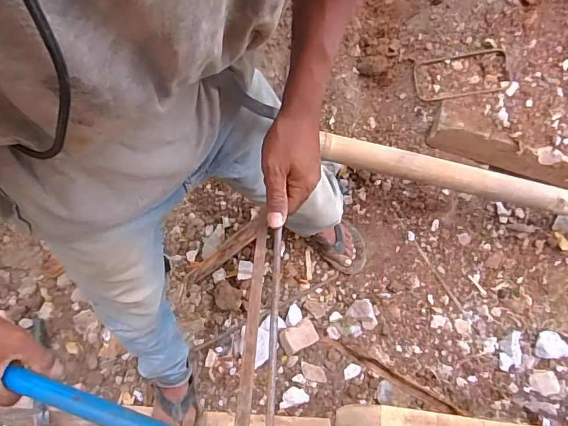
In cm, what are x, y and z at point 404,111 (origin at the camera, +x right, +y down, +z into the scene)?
(32.1, -26.6, 122.7)

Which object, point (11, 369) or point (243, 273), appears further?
point (243, 273)

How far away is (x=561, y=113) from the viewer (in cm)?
120.4

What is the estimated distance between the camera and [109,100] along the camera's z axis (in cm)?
28.6

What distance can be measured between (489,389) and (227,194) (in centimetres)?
85.5

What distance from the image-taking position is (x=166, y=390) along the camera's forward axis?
1.002 meters

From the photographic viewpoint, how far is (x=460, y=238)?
123.9 centimetres

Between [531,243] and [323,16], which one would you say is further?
[531,243]

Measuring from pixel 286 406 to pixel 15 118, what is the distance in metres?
0.938

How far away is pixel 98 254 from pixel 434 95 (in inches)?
38.19

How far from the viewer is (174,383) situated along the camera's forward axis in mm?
1008

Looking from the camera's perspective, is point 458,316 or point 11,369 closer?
point 11,369

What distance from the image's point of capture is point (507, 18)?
3.984 ft

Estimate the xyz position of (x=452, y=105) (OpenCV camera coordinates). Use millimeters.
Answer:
(437, -274, 1192)

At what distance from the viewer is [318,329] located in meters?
1.148

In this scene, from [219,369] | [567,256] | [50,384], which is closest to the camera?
[50,384]

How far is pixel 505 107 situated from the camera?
1.194m

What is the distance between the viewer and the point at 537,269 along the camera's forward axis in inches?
48.31

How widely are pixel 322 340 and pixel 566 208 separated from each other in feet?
2.225

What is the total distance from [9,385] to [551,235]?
1.310 meters

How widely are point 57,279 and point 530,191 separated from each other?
1236mm

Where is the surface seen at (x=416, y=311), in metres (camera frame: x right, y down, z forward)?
(0.353, 0.268, 1.178)

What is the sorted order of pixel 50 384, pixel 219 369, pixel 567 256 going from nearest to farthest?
1. pixel 50 384
2. pixel 219 369
3. pixel 567 256
